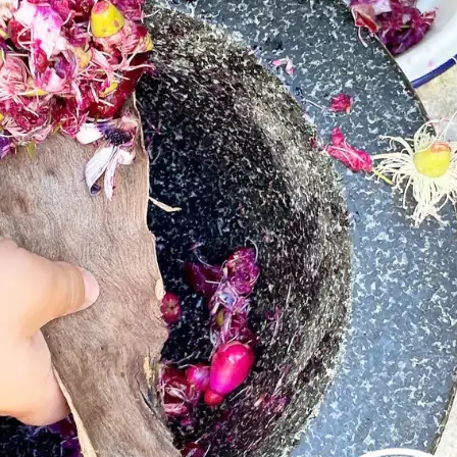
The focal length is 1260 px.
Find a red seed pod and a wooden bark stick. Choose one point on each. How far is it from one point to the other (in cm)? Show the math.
Red seed pod: pixel (231, 367), depth ≈ 35.1 cm
Wooden bark stick: pixel (121, 309), depth ≈ 35.0 cm
Difference in the image plane ≈ 3.4 cm
Depth difference = 35.1 - 35.0 = 0.1 cm
Total distance = √(difference in the image plane² + depth difference²) = √(3.4² + 0.1²) = 3.4 cm
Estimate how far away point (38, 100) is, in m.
0.32
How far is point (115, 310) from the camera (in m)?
0.35
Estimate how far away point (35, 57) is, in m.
0.31
